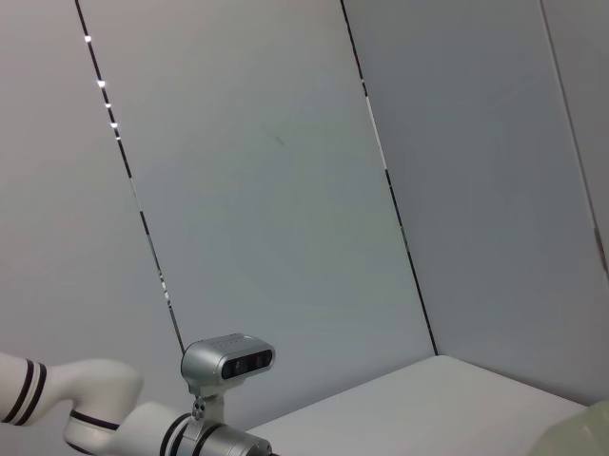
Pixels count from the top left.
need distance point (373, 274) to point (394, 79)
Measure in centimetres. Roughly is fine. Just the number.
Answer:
32
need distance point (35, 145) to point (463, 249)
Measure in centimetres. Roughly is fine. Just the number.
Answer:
63
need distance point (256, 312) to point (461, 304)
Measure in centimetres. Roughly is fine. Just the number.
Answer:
32
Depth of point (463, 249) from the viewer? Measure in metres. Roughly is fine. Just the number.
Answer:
0.84
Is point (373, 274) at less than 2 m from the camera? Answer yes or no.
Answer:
Yes.
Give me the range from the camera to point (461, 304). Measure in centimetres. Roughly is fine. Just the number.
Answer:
89
